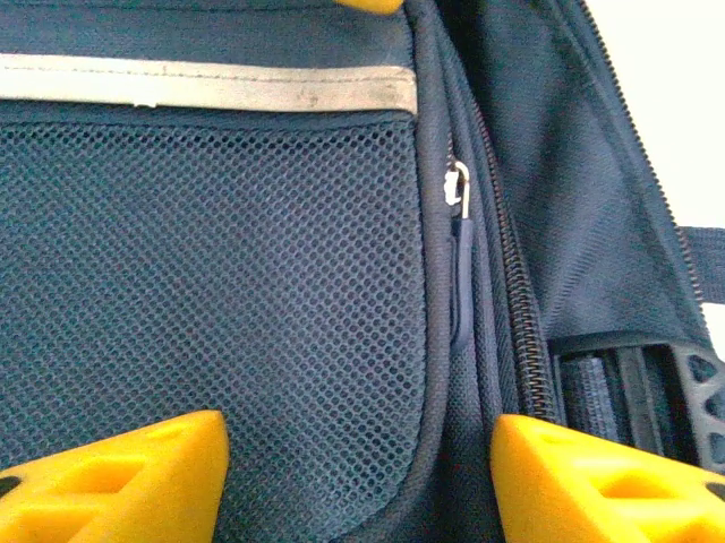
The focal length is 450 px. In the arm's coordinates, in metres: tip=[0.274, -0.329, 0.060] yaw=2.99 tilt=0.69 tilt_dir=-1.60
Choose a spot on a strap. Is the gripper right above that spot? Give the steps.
Strap: at (706, 240)
Going straight down, the gripper lands at: (359, 436)
Gap right in the picture ≈ 0.104 m
Gap up in the picture ≈ 0.053 m
Picture right, in the arm's axes = (cos(yaw), sin(yaw)) = (cos(2.99), sin(2.99)) = (-0.989, 0.151)
Picture up, in the arm's axes = (-sin(yaw), cos(yaw)) = (-0.151, -0.989)
Move = gap right × picture right + gap up × picture up = 0.104 × (-0.989, 0.151) + 0.053 × (-0.151, -0.989) = (-0.111, -0.037) m
New position = tip + move = (0.274, -0.329) + (-0.111, -0.037) = (0.163, -0.366) m
Distance to move = √((-0.111)² + (-0.037)²) = 0.117 m
Lined up (within 0.02 m)? 0.117 ≥ 0.02, so no
